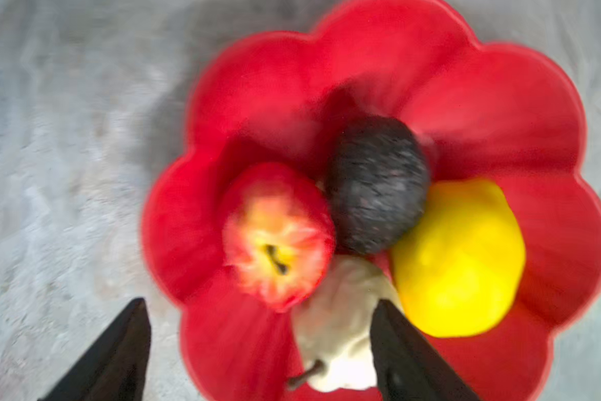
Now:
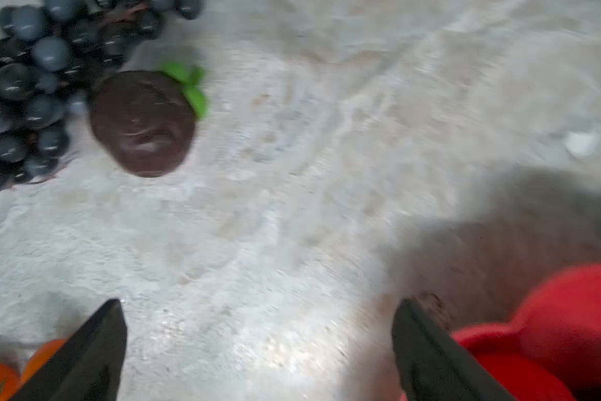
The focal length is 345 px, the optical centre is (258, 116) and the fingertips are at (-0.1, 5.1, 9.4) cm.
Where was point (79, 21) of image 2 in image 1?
out of view
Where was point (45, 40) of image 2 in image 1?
out of view
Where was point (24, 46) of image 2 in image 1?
out of view
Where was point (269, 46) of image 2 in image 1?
out of view
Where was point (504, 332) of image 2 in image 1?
[183, 162]
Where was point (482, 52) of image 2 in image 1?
out of view
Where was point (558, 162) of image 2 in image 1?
out of view
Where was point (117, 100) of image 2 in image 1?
out of view
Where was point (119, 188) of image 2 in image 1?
out of view
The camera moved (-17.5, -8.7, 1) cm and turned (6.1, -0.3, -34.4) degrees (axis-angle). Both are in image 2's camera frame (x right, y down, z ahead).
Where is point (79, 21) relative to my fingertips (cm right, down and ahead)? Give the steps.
In image 1: out of view, so can't triangulate
Estimated depth ≈ 20.2 cm
Right of the camera ≈ -10.5 cm
Down from the camera ≈ -5.2 cm
Offset = (right, down, depth) - fingertips = (-10.5, -5.2, 20.2) - (-0.1, 5.1, 9.4) = (-10.4, -10.3, 10.8) cm
Is that point where the fingertips would close? no
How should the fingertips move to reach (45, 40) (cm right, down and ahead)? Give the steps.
In image 1: out of view, so can't triangulate
Estimated depth ≈ 18.8 cm
Right of the camera ≈ -11.6 cm
Down from the camera ≈ -3.9 cm
Offset = (right, down, depth) - fingertips = (-11.6, -3.9, 18.8) - (-0.1, 5.1, 9.4) = (-11.5, -9.0, 9.4) cm
Is that point where the fingertips would close? no
